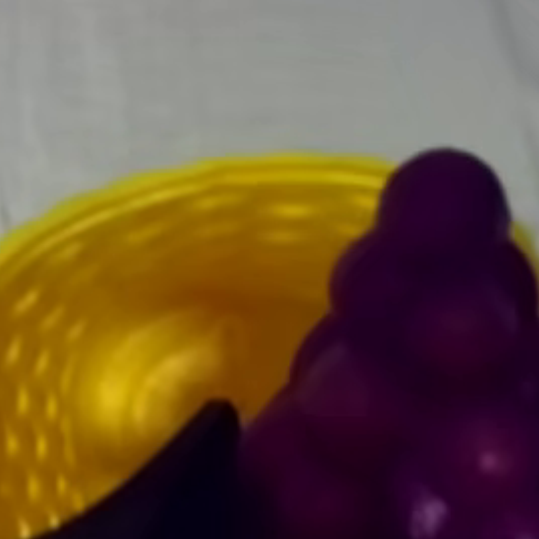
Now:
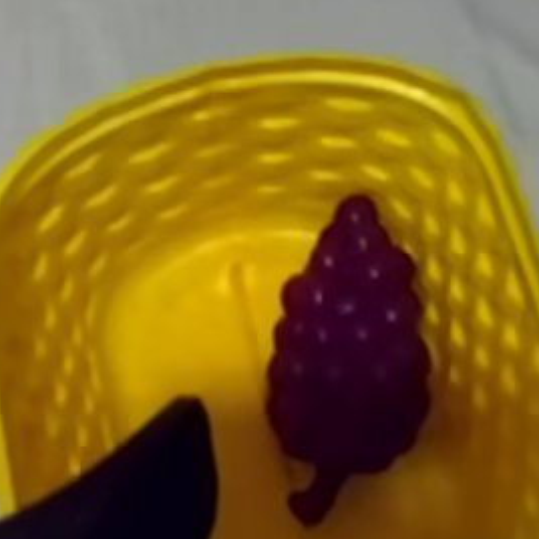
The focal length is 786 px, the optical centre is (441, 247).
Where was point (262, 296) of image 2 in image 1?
[258, 362]
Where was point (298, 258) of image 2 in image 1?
[296, 330]
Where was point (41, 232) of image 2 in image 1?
[16, 315]
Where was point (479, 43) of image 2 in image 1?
[517, 91]
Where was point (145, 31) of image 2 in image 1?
[147, 35]
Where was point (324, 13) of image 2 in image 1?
[350, 36]
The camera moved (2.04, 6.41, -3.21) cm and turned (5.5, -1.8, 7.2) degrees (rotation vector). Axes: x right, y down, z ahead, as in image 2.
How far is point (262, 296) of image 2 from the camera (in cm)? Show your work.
Same point in image 1: (258, 362)
Lens distortion: too large to triangulate
Depth ≈ 33.0 cm
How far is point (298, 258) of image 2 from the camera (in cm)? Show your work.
Same point in image 1: (296, 330)
Lens distortion: small
Corrected for the turn = (296, 330) rotated by (-5.5, 1.8, -7.2) degrees = (336, 423)
Shift in y = 423 − 258 = 165 px
Pixels from centre = 423 − 247 = 176 px
Depth = (focal length × move down − pixels from centre × move ahead) ÷ shift = (786 × 6.41 − 176 × (-3.21)) ÷ 165 = (5038.26 − (-564.96)) ÷ 165 = 5603.22 ÷ 165 = 34.0 cm
